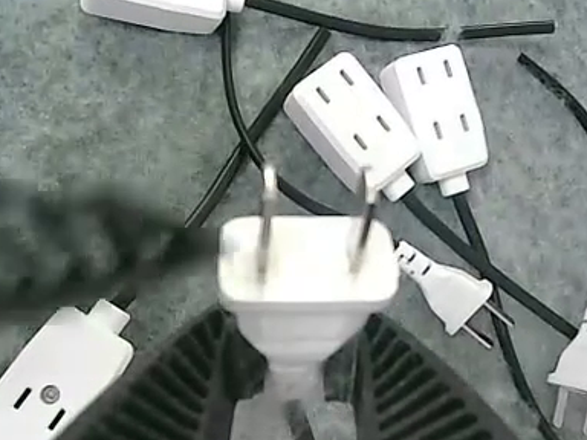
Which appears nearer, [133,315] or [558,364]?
[133,315]

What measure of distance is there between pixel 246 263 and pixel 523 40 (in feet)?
0.76

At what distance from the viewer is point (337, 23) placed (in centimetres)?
27.2

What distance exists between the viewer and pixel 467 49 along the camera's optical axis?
0.948ft

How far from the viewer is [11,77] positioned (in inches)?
9.69

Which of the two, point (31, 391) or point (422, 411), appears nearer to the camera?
point (422, 411)

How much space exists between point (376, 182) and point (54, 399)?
0.13 metres

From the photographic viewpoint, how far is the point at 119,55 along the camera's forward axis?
0.839 feet

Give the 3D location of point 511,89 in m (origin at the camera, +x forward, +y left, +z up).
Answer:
(0.291, -0.094, 0.057)

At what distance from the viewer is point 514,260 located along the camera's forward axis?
27.8 centimetres

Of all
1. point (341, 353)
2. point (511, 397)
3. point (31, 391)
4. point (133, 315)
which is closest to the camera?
point (341, 353)

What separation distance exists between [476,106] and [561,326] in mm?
97

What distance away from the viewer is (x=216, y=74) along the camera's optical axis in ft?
0.86

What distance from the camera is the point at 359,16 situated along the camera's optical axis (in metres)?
0.28

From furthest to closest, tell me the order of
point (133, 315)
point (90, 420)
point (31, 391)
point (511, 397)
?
1. point (511, 397)
2. point (133, 315)
3. point (31, 391)
4. point (90, 420)

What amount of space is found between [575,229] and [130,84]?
190mm

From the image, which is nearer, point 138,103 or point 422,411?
point 422,411

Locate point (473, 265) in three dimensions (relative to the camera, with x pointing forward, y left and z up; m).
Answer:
(0.270, -0.071, -0.018)

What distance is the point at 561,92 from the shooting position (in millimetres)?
291

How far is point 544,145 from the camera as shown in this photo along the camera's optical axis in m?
0.29

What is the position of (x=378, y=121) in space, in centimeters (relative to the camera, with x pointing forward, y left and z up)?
(25.4, -3.2, 3.7)

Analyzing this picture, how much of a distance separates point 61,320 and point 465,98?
0.16 meters

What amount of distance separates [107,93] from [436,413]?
0.632 ft
